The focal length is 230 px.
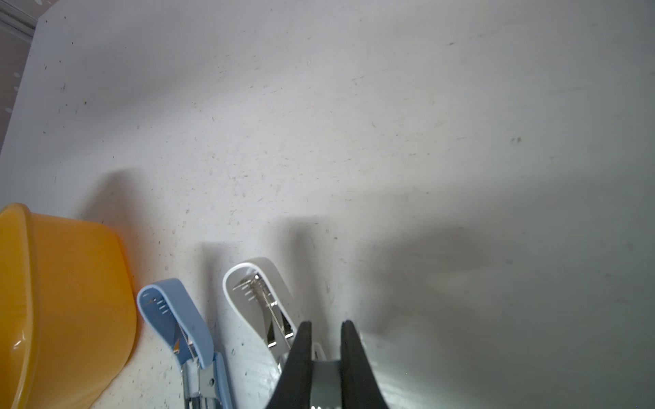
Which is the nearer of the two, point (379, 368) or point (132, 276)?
point (379, 368)

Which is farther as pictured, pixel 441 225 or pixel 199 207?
pixel 199 207

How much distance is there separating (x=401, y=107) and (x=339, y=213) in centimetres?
6.9

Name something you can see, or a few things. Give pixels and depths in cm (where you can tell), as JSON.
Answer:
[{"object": "blue stapler", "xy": [170, 307]}, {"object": "white stapler", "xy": [248, 294], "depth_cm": 12.7}]

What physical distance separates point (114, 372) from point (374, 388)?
0.753ft

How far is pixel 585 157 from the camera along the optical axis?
0.100m

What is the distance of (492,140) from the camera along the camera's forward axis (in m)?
0.114

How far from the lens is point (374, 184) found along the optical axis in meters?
0.134

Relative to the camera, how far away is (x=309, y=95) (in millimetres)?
163

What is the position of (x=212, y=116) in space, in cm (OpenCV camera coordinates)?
(-10.1, -7.0, 20.2)

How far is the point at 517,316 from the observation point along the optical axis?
0.100m

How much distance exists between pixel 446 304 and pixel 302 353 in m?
0.076

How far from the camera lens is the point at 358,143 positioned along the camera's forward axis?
142 millimetres

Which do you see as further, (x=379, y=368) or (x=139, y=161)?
(x=139, y=161)

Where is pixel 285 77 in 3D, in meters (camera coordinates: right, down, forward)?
(-0.032, -0.089, 0.176)

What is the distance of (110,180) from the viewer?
255 mm

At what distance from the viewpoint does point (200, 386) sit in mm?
140

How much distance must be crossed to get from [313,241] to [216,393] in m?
0.108
